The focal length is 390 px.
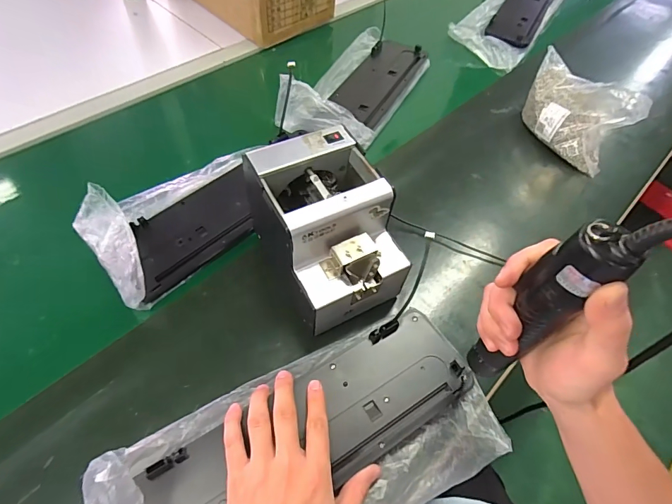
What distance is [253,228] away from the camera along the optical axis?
546 mm

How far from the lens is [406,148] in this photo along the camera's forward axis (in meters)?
0.68

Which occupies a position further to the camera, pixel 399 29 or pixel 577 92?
pixel 399 29

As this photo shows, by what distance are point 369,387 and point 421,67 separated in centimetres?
66.3

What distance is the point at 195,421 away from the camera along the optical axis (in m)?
0.40

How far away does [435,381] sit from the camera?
17.04 inches

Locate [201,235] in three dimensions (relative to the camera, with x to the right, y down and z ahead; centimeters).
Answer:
(-18.3, -2.3, 53.6)

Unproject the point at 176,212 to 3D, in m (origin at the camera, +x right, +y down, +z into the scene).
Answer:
(-0.223, -0.055, 0.551)

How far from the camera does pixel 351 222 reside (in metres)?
0.44

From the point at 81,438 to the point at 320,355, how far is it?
0.25 metres

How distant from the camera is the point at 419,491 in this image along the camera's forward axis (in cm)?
38.0

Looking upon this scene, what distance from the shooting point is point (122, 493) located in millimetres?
303

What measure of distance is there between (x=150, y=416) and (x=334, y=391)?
0.644 feet

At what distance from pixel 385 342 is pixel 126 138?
3.195 feet

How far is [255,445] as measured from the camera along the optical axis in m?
0.36

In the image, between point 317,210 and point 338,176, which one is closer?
point 317,210

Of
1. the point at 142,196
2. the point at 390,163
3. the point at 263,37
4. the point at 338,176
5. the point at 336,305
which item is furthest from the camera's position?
the point at 263,37

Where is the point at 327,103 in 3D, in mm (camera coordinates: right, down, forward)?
(-14, -238, 630)

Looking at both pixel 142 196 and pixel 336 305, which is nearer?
pixel 336 305

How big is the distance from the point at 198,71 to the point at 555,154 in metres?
0.69

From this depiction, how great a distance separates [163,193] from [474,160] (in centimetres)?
49.6

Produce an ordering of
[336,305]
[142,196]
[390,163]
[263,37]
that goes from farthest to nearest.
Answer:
[263,37] > [390,163] > [142,196] > [336,305]

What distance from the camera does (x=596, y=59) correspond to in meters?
1.16
